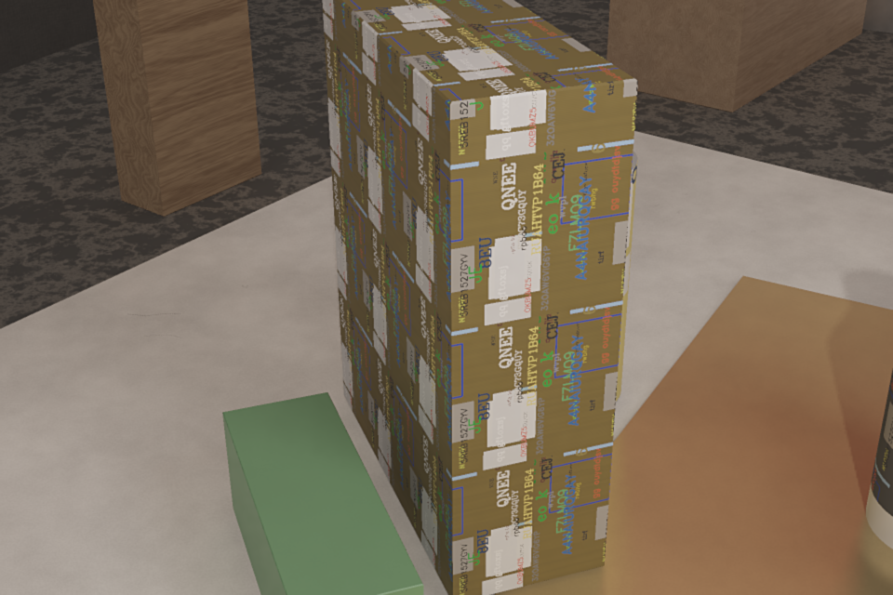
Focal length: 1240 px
From where the picture was taken, the spot at pixel (595, 284) is about eighteen inches away.
The spot at pixel (363, 274) has a depth from the camera of twenty-one inches.
Depth-wise, the spot at pixel (764, 327) exceeds the spot at pixel (476, 430) by nine inches.
Measured from the camera, the spot at pixel (391, 178) is nineteen inches away.
Relative to the camera, the spot at pixel (409, 356) sits at a depth of nineteen inches.
The range from the camera to the spot at pixel (533, 578) is twenty inches.
